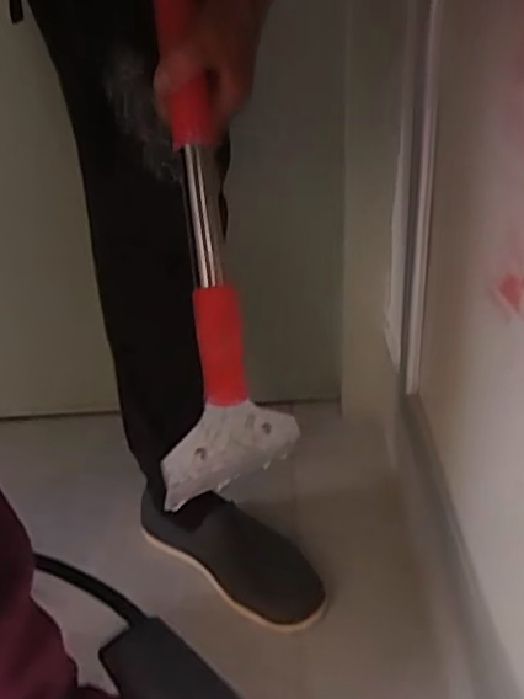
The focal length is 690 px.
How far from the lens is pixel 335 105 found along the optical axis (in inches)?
30.35

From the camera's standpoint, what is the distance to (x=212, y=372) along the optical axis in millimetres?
418

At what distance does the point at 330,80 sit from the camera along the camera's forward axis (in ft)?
2.50

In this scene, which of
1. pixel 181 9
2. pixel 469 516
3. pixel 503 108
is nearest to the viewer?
pixel 503 108

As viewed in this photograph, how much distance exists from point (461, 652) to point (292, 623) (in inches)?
5.75

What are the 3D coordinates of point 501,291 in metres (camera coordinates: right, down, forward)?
(0.127, -0.031, 0.360)

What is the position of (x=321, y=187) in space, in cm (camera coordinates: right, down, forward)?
(7.0, -19.0, 80.3)

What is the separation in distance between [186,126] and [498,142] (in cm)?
19.4

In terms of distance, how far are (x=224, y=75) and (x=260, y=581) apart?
0.42m

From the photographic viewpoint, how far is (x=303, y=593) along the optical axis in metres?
0.62

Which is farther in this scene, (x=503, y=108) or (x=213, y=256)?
(x=213, y=256)

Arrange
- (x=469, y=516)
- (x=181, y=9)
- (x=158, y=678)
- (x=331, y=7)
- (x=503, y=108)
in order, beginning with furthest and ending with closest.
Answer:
(x=331, y=7) → (x=181, y=9) → (x=469, y=516) → (x=503, y=108) → (x=158, y=678)

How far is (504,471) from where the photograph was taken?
1.183 feet

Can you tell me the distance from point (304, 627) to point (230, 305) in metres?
0.32

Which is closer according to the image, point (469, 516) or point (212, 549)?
point (469, 516)

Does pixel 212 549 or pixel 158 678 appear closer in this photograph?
pixel 158 678

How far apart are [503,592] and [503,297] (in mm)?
152

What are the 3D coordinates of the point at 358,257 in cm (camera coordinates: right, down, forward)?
(11.6, -11.0, 82.0)

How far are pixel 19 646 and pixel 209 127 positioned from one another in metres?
0.36

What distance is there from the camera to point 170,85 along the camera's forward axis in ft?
1.41

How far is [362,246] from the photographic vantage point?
815 mm

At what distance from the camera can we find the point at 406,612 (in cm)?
58.3

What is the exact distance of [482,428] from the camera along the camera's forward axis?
0.39 meters
